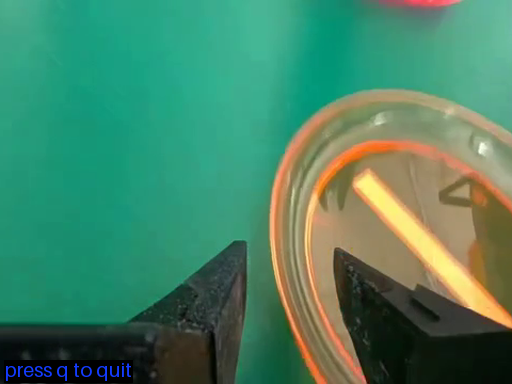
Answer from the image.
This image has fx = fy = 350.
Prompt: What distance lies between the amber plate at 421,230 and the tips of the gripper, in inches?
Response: roughly 3 in

